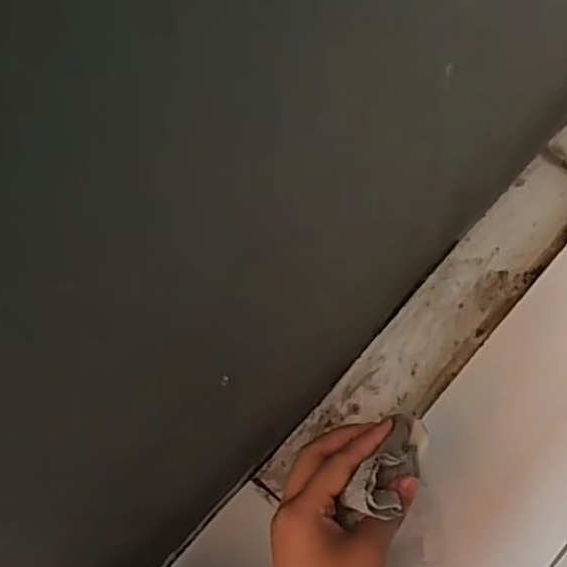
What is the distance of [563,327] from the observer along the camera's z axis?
0.490 meters

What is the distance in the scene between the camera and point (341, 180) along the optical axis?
0.491 meters

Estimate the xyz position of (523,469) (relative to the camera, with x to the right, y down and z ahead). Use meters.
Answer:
(0.192, 0.147, 0.459)

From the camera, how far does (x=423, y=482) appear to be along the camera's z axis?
1.528 ft

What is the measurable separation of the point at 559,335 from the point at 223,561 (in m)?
0.325

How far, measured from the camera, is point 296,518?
0.312 meters

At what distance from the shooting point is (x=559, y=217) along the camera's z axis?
555 millimetres

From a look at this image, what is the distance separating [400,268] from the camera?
0.528 metres

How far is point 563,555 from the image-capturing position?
1.408ft

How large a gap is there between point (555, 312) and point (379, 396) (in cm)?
16.2

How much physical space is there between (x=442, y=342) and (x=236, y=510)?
0.223 meters

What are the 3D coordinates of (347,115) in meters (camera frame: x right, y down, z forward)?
(0.051, -0.119, 0.485)

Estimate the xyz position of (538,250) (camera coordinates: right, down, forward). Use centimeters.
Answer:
(22.9, -2.8, 54.5)

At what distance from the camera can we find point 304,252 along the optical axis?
47.9 cm

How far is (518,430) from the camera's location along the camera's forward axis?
0.469 m
